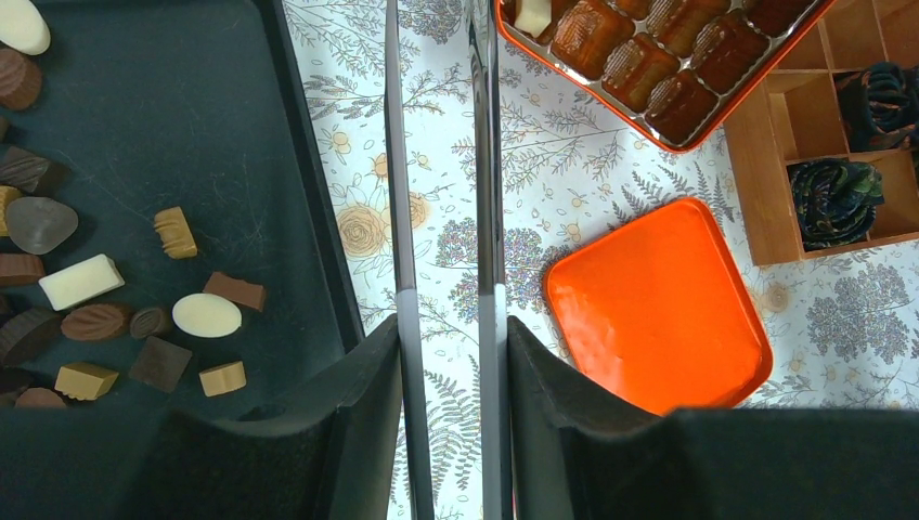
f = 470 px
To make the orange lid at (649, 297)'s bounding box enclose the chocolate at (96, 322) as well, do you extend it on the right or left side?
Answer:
Left
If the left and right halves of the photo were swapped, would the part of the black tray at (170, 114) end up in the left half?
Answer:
No
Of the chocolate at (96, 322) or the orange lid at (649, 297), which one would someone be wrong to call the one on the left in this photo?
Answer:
The orange lid
